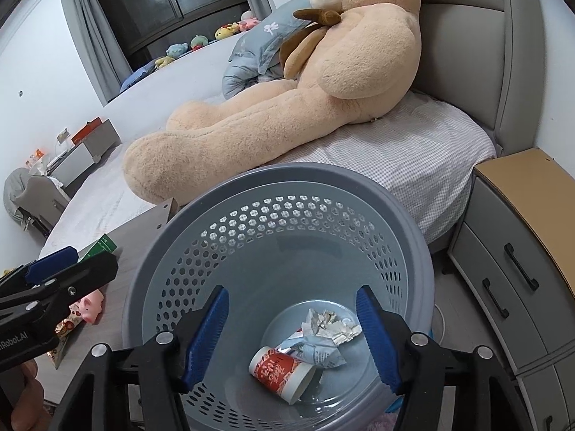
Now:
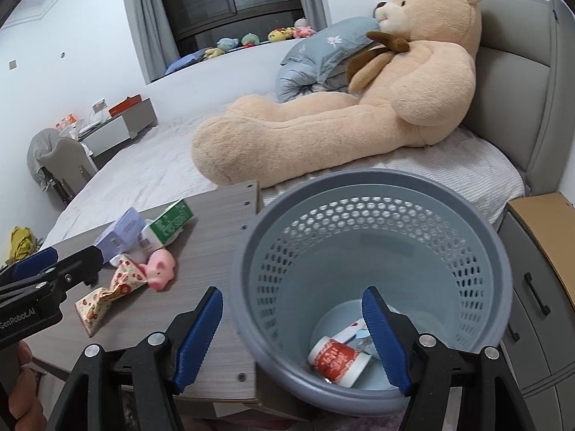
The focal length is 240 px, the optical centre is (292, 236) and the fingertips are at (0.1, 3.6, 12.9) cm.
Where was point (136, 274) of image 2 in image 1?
[75, 311]
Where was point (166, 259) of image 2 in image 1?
[93, 295]
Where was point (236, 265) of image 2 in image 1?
[128, 298]
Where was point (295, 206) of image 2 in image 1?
[192, 223]
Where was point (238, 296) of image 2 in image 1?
[126, 330]
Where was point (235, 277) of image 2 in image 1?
[126, 311]
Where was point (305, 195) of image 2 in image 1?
[201, 209]
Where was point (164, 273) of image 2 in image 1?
[91, 309]
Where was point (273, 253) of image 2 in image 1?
[175, 277]
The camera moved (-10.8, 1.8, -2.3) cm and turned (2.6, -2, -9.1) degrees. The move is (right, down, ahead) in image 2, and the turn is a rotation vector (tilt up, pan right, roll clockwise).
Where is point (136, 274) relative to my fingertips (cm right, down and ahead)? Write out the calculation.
Match in image 1: (75, 311)
Lens distortion: too large to triangulate
Depth ~ 23.6 cm
Right of the camera ~ -18.3 cm
Down from the camera ~ 4.5 cm
Offset = (right, down, depth) - fingertips = (-18.3, 4.5, 23.6) - (0.1, 3.6, 12.9) = (-18.4, 0.9, 10.7) cm
Between the fingers? no
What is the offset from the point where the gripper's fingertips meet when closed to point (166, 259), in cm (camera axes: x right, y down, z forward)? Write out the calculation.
Match in image 1: (93, 295)
Lens distortion: too large to triangulate
Depth ~ 24.4 cm
Right of the camera ~ -14.2 cm
Down from the camera ~ 2.7 cm
Offset = (right, down, depth) - fingertips = (-14.2, 2.7, 24.4) - (0.1, 3.6, 12.9) = (-14.3, -0.9, 11.5) cm
Between the fingers? no
